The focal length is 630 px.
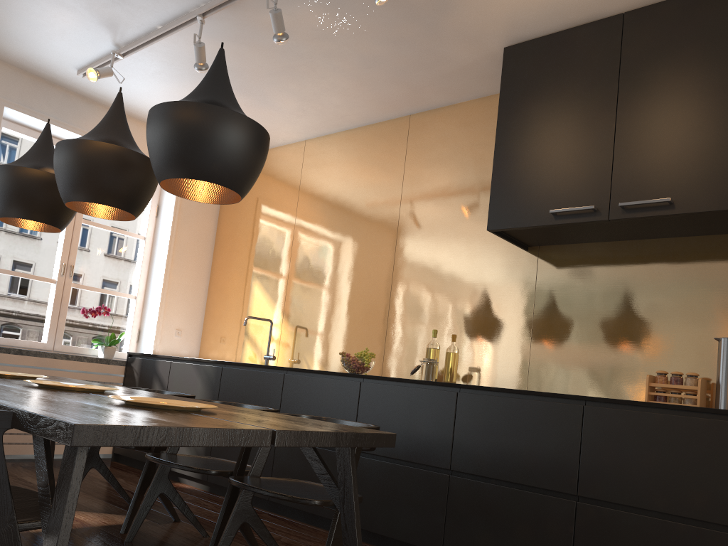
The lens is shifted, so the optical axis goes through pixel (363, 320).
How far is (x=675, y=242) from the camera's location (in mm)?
3217

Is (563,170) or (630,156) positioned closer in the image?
(630,156)

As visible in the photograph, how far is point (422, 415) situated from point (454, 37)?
6.82 ft

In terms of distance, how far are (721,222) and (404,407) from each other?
1743 millimetres

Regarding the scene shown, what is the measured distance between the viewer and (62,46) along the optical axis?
4091mm

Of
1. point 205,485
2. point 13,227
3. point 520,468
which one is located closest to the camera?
point 520,468

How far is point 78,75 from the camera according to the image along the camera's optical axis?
440 centimetres

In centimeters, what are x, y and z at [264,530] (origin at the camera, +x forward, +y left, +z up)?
(263, 41, -88)

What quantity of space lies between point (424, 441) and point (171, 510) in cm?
137

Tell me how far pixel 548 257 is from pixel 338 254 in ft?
5.54

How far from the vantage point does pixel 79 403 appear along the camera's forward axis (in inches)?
71.7

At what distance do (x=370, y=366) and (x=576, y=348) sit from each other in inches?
46.7

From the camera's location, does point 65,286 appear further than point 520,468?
Yes

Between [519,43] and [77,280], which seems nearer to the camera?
[519,43]

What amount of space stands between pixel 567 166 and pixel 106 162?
214 cm

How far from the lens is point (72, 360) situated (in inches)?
190

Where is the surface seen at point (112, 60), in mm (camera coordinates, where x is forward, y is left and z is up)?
(4007, 1602, 1654)

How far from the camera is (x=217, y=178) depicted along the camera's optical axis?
6.62ft

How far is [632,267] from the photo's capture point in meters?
3.34

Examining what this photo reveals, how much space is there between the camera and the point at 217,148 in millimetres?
1983

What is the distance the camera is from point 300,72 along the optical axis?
4.07 meters

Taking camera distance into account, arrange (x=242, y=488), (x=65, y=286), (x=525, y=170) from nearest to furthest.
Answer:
(x=242, y=488), (x=525, y=170), (x=65, y=286)

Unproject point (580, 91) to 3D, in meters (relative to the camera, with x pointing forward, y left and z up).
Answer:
(3.17, -1.09, 1.15)
